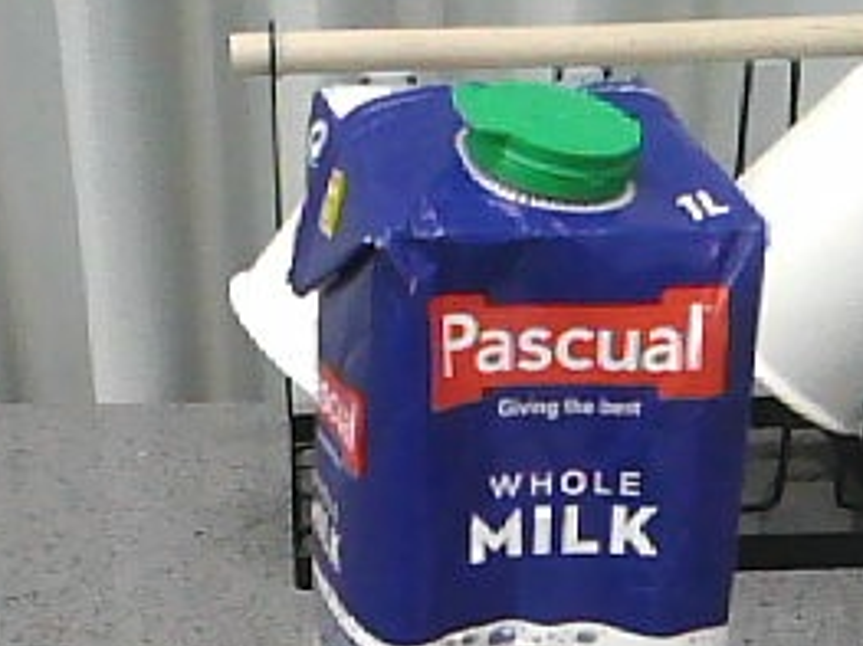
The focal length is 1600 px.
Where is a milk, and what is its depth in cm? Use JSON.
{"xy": [529, 359], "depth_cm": 28.2}
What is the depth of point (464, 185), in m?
0.279
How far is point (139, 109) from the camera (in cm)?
66.8
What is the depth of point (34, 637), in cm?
53.1
